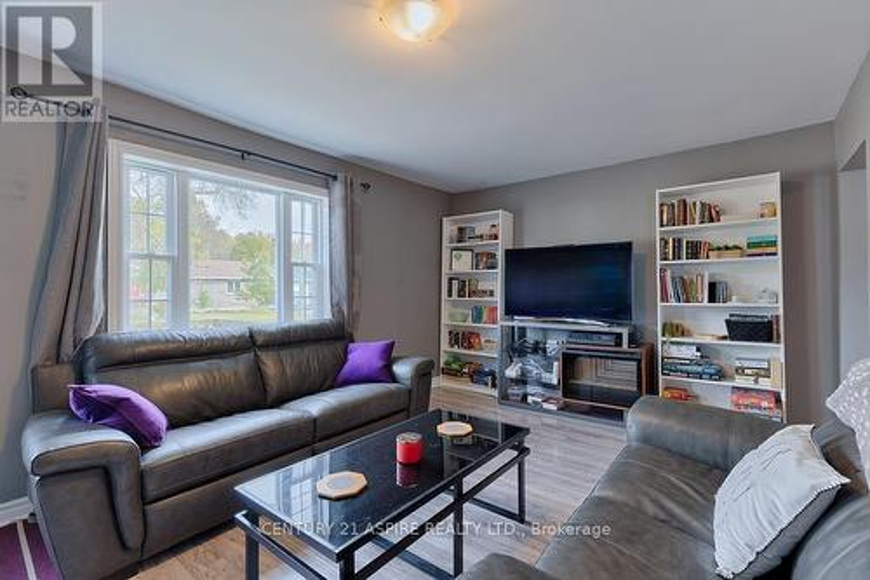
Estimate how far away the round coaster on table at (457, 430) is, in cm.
203.1
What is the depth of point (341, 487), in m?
1.469
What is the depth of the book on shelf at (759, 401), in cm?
310.2
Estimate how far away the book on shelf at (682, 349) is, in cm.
346.9
